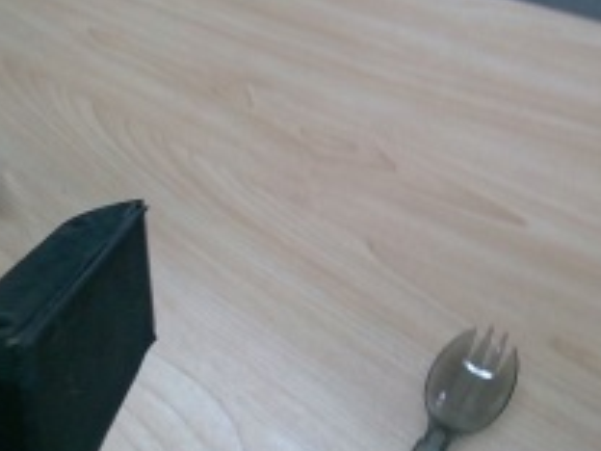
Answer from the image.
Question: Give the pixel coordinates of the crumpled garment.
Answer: crumpled garment not found

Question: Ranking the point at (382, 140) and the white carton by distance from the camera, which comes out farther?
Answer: not found

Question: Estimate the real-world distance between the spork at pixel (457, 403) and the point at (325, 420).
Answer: 0.051 metres

